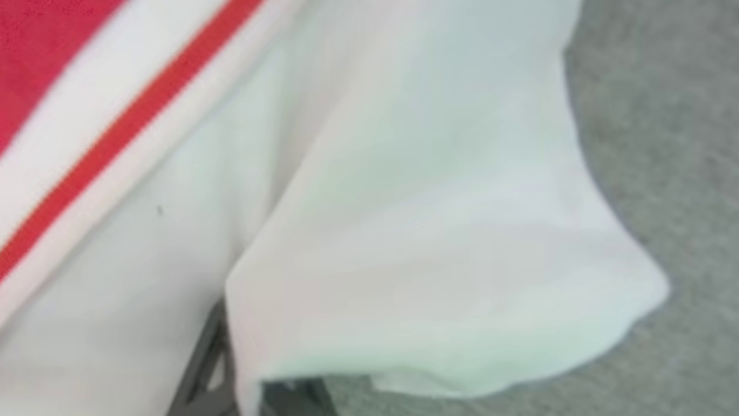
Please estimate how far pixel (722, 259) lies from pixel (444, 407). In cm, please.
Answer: It comes to 6 centimetres.
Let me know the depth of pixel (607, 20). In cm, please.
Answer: 10 centimetres from the camera.
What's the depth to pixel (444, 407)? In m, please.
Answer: 0.11 metres from the camera.
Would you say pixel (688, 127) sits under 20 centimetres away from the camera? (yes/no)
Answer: Yes
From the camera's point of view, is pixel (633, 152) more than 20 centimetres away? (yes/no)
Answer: No
